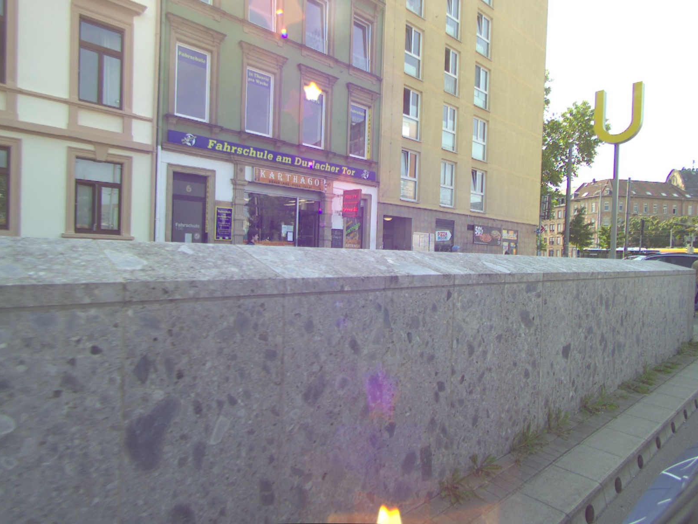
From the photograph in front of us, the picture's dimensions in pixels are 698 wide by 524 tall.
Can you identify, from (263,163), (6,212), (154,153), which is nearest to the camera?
(6,212)

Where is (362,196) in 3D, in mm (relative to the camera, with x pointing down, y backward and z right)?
(-2595, -17936, 543)

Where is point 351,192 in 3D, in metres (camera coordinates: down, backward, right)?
(-2.52, -16.25, 0.09)

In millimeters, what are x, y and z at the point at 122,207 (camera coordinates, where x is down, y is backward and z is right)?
(-1438, -11525, -6178)

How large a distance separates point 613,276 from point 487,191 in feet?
68.4

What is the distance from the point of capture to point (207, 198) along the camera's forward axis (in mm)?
13307

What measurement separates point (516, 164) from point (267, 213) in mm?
15294

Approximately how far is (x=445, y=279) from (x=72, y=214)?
11246mm

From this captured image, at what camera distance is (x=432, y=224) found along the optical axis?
21.0m

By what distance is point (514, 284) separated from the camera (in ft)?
10.0

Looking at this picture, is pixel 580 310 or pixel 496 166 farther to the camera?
pixel 496 166

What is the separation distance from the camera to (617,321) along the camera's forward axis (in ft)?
15.1

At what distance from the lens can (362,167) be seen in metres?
17.6

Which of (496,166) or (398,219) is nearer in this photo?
(398,219)

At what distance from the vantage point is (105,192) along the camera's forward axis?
11.6 m

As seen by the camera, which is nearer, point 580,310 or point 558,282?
point 558,282

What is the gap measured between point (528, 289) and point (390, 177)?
1590 cm

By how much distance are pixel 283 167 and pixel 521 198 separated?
57.8 feet

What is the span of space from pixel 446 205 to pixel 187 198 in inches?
511

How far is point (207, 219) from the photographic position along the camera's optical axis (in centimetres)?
1336

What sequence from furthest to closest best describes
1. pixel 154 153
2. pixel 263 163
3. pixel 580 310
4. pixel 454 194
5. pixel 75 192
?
pixel 454 194
pixel 263 163
pixel 154 153
pixel 75 192
pixel 580 310

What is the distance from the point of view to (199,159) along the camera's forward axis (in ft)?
42.5

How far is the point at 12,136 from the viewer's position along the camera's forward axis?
32.0 ft
